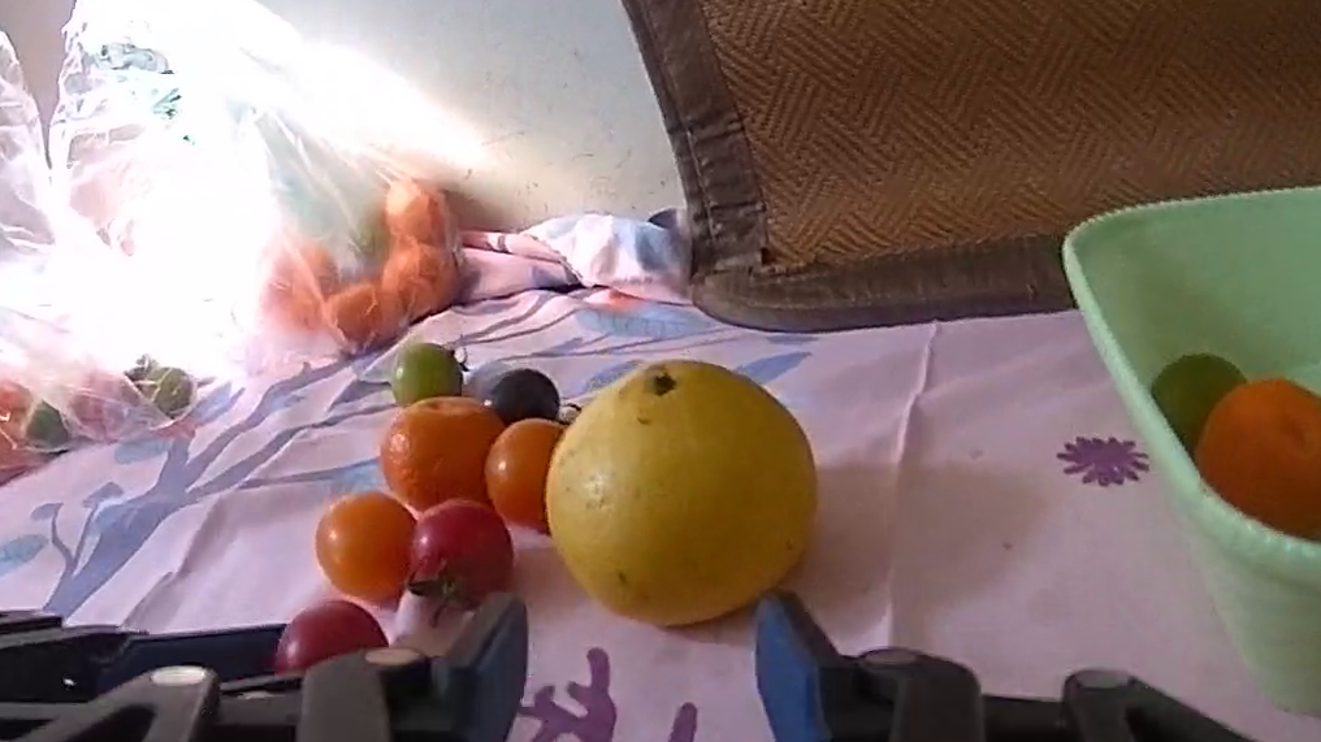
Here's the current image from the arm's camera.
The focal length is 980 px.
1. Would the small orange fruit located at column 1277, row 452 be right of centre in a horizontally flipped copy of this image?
No.
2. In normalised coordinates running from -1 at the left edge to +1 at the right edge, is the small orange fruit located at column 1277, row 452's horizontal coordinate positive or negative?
Positive.
